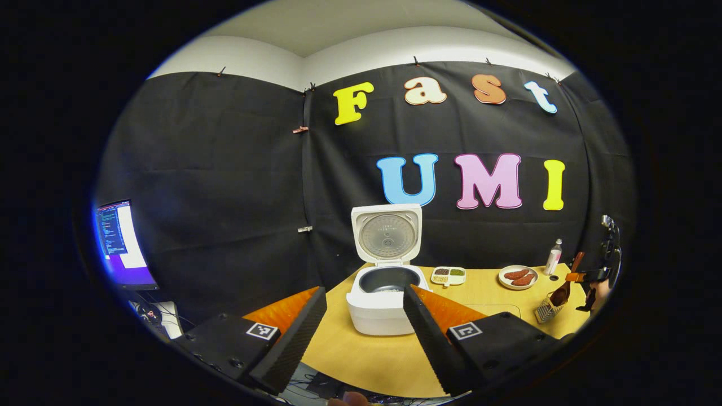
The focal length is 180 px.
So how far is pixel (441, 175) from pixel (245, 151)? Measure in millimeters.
I get 1052 millimeters.
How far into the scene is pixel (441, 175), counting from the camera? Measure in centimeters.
The camera is 83.7 centimeters from pixel (441, 175).
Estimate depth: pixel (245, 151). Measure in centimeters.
80.0 centimeters, roughly.
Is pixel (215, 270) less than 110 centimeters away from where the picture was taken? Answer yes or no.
Yes
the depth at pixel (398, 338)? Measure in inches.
About 15.3 inches from the camera.
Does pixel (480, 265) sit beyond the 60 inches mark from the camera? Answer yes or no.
No
